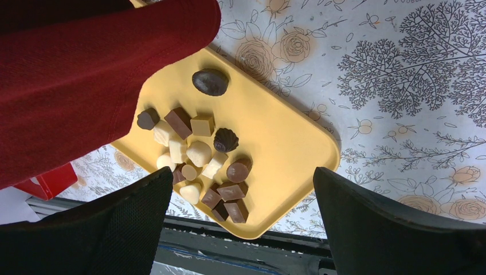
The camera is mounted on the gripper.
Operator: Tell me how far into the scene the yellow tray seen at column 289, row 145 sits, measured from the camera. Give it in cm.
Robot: 26.6 centimeters
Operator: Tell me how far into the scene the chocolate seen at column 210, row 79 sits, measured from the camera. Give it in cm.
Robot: 24.0 centimeters
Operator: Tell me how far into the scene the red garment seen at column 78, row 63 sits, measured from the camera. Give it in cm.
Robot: 10.1 centimeters
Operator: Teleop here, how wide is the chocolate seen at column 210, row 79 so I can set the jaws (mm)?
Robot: 25 millimeters
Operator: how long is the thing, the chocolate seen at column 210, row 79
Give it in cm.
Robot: 3.5 centimeters
